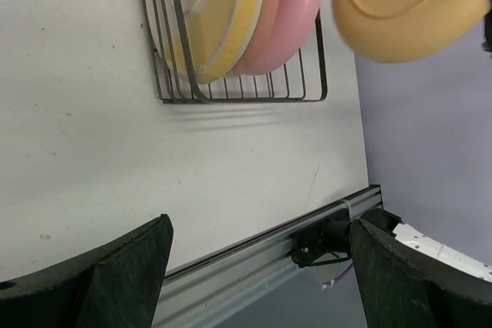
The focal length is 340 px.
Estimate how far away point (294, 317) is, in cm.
62.2
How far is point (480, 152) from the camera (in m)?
0.73
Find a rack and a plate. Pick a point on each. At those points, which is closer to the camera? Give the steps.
Rack: at (300, 81), depth ≈ 65.2 cm
Plate: at (393, 19), depth ≈ 33.4 cm
Depths: 33.4 < 65.2
Answer: plate
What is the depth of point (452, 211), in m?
0.80
